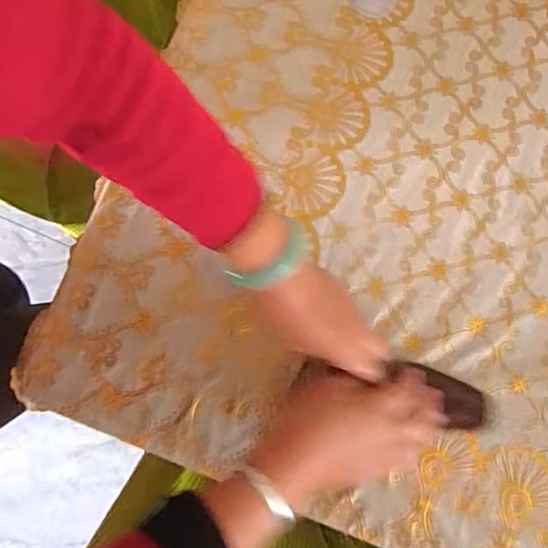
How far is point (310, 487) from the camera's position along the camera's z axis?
403mm

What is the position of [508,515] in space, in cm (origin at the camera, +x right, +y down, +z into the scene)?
(20.2, 20.2, 48.1)

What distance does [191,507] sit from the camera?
1.211 ft

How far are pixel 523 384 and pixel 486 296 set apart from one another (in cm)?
8.2

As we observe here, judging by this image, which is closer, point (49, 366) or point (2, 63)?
point (2, 63)

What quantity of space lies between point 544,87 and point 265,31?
0.290 m

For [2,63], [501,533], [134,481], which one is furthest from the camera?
[134,481]

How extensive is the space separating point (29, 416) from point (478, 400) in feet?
3.679

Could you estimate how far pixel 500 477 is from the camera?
48.2cm

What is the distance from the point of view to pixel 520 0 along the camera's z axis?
1.683 feet

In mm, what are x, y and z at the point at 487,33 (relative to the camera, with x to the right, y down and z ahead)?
(222, -252, 510)

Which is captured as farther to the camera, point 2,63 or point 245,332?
point 245,332

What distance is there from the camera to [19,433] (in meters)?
1.258

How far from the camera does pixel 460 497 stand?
0.482m

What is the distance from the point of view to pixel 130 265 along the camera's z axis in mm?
491

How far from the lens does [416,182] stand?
1.633 ft

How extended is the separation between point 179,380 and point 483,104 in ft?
1.307

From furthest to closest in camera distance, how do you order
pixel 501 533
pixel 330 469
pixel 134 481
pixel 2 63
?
pixel 134 481, pixel 501 533, pixel 330 469, pixel 2 63

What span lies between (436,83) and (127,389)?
0.418m

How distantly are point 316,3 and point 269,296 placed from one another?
0.330 metres

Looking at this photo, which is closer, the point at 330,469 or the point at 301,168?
the point at 330,469

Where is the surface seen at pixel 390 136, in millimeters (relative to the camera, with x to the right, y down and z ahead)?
(115, -139, 500)

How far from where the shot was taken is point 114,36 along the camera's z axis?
9.58 inches
